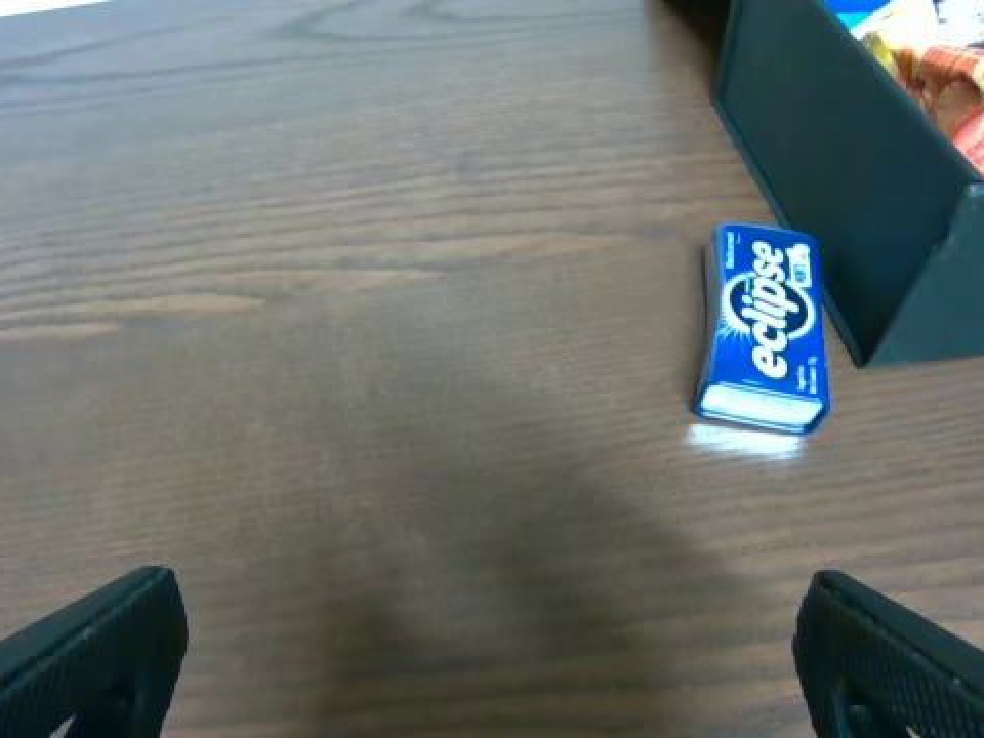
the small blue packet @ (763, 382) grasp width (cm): 3.7
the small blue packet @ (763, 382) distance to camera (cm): 21.0
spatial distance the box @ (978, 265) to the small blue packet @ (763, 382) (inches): 2.8
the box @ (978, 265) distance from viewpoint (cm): 19.7
